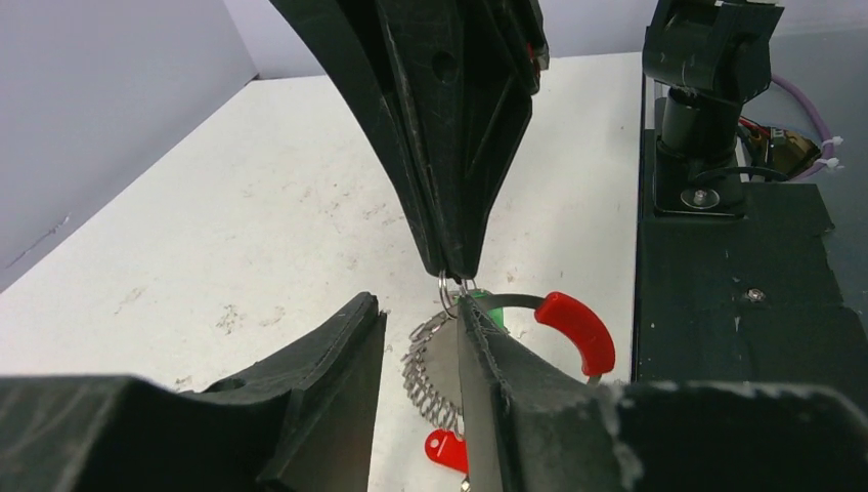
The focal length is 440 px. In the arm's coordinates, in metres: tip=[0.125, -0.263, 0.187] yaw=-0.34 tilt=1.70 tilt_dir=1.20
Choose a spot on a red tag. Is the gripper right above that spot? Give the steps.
Red tag: pixel (444, 446)
Going straight down, the gripper lands at: (481, 487)
Gap right in the image ≈ -0.021 m
Gap up in the image ≈ 0.024 m
Image right, in the arm's axes = (cos(yaw), sin(yaw)) = (cos(-0.34), sin(-0.34)) = (0.943, -0.333)
Image up, in the arm's axes = (-sin(yaw), cos(yaw)) = (0.333, 0.943)
Move = gap right * image right + gap up * image up = -0.021 * (0.943, -0.333) + 0.024 * (0.333, 0.943) = (-0.012, 0.030) m
New position = tip + move = (0.125, -0.263) + (-0.012, 0.030) = (0.113, -0.233) m
Distance to move = sqrt((-0.012)^2 + 0.030^2) = 0.032 m
Lined up (within 0.02 m)? 0.032 >= 0.02, so no
